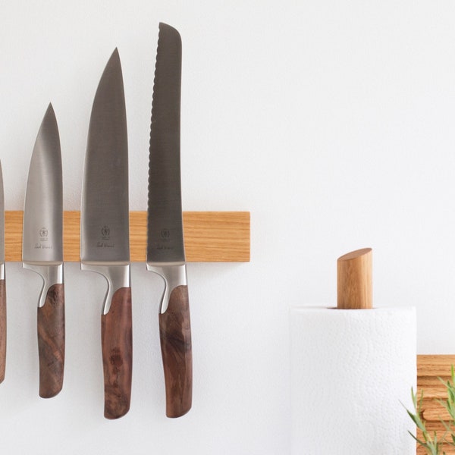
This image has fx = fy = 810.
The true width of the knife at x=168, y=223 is 3 centimetres.
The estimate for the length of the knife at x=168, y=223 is 38 centimetres.
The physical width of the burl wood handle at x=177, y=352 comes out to 3 centimetres.
